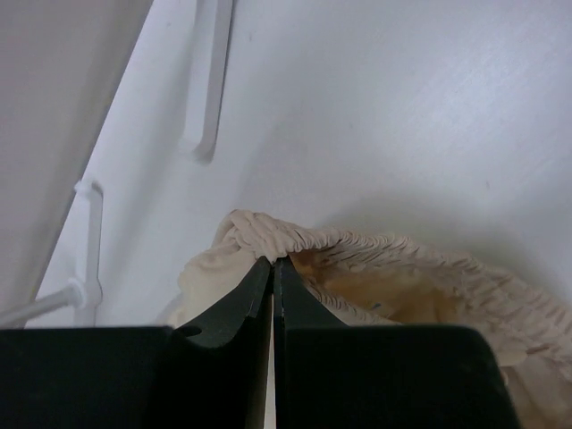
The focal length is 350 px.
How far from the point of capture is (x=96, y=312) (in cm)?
56.7

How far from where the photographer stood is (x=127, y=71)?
43.8 cm

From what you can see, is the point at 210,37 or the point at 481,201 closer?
the point at 481,201

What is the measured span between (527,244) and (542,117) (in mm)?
85

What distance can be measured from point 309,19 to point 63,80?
30.5cm

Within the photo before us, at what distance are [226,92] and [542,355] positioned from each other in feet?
1.096

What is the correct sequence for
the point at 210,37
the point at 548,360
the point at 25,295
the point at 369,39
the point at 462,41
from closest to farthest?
the point at 548,360 → the point at 462,41 → the point at 369,39 → the point at 210,37 → the point at 25,295

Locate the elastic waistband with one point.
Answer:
(357, 246)

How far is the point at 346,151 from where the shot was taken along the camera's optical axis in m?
0.300

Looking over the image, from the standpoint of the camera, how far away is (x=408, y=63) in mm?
264

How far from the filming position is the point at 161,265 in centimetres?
46.1

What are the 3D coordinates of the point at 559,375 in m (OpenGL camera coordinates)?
(0.157, -0.091, -0.201)

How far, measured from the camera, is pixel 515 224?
0.799ft

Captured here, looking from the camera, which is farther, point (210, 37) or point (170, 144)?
point (170, 144)

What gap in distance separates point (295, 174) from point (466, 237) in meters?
0.154

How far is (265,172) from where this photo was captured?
34.8cm

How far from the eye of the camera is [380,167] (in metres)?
0.287

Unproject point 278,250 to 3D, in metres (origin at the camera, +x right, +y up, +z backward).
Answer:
(-0.004, -0.014, -0.148)
